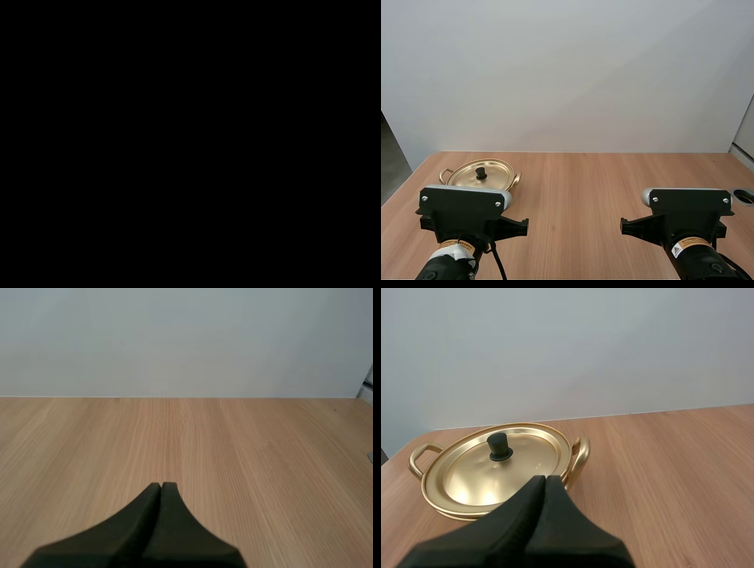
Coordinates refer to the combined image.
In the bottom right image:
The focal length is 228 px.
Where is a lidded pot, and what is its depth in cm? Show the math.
Location: (469, 483)
Edge pixels: (421, 489), (590, 445)
Size in the image = sqrt((590 - 421)^2 + (489 - 445)^2) = 175 px
Real size ≈ 17.6 cm
Distance = focal length * real size / size in the image = 228 * 17.6 / 175 = 22.9 cm
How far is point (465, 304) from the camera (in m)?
0.387
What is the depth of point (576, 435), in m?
0.443
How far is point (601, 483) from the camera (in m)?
0.324
